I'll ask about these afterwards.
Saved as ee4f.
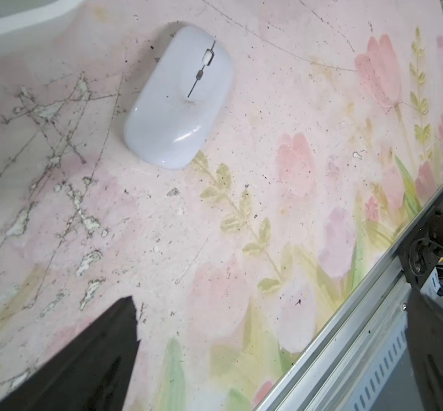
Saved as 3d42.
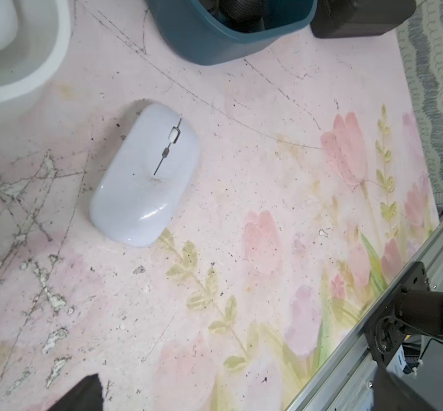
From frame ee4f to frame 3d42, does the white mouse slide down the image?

Yes

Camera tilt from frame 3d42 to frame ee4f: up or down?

Down

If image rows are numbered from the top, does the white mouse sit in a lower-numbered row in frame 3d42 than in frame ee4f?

No

